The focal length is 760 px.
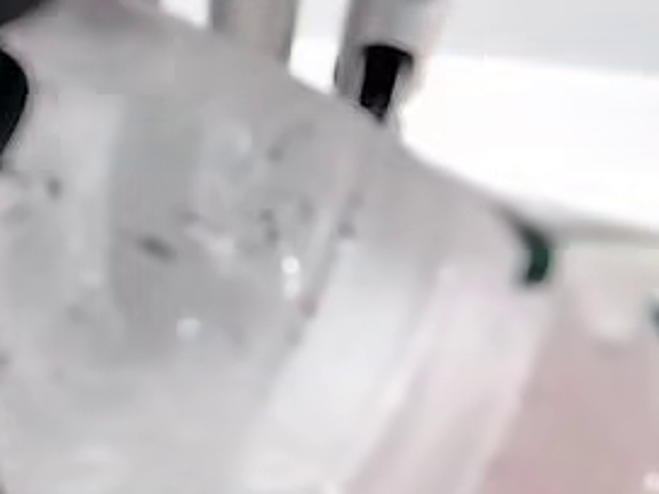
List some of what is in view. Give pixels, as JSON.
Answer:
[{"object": "bottle", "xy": [323, 412]}]

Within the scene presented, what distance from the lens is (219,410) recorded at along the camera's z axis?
0.326 ft

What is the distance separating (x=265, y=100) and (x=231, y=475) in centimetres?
5.0

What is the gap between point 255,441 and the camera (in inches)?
3.96

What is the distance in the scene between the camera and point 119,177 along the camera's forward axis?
3.86 inches

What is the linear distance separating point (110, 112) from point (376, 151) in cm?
3.6

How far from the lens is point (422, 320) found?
10.5 cm

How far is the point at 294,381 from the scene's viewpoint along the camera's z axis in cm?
10.4

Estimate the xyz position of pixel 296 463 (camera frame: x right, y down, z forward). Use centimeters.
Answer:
(-0.4, 2.9, 10.2)

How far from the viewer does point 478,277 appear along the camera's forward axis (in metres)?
0.11

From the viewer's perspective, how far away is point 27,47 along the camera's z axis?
0.310ft

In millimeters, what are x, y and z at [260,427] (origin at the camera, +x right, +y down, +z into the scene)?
(-9, 24, 101)

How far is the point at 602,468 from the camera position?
117mm
